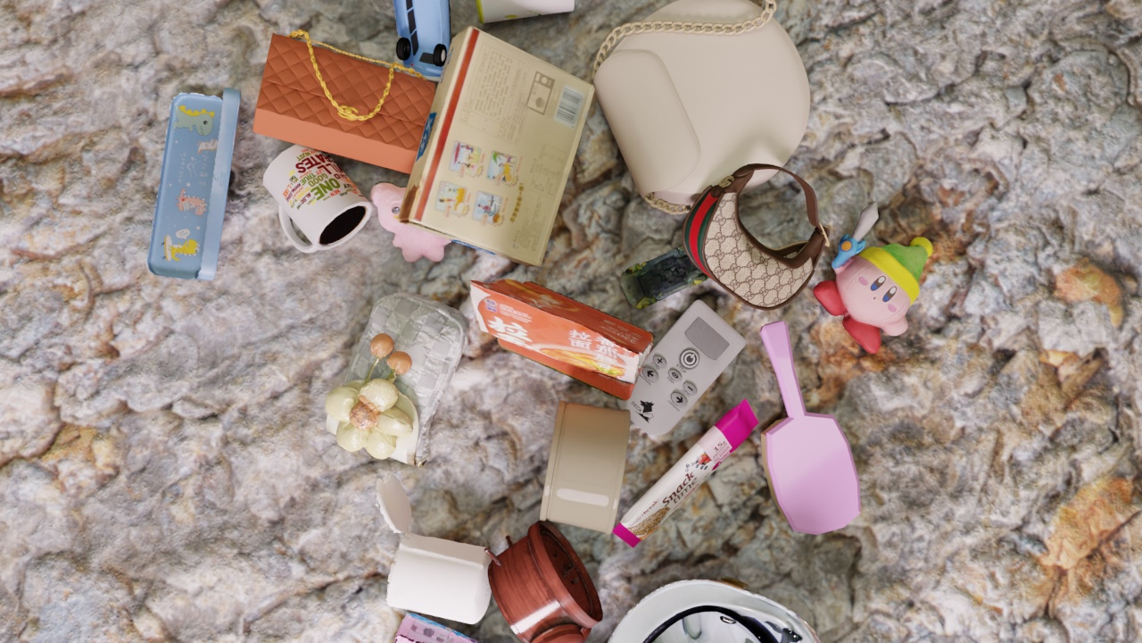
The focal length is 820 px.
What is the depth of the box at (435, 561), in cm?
85.2
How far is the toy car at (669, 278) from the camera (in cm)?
90.1
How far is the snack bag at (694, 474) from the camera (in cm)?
87.5
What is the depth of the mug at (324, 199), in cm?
88.3
